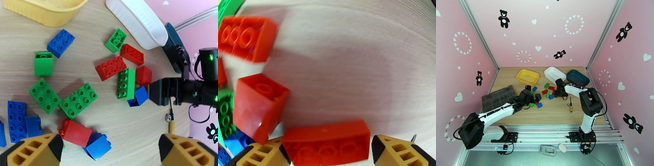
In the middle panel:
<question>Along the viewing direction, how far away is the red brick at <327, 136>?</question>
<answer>~2.9 inches</answer>
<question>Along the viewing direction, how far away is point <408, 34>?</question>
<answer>~3.1 inches</answer>
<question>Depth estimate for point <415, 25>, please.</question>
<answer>~3.0 inches</answer>
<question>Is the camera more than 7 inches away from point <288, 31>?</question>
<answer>no</answer>
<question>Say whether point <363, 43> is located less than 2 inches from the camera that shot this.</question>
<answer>no</answer>
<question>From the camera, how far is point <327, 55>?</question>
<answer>~3.2 inches</answer>
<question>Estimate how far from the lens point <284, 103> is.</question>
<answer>~3.3 inches</answer>
